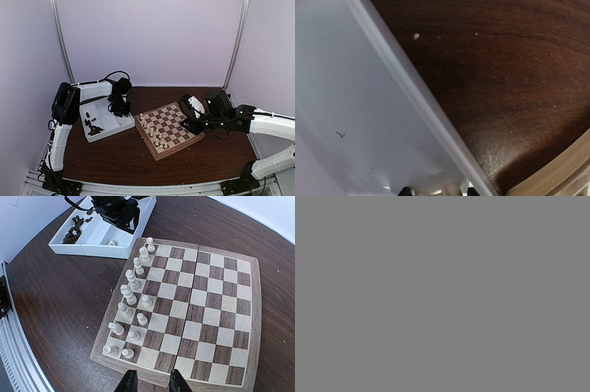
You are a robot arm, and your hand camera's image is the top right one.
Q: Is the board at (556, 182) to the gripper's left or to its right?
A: right
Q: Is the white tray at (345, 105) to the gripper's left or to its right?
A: left
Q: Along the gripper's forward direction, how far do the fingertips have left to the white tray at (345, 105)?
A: 1.1 cm
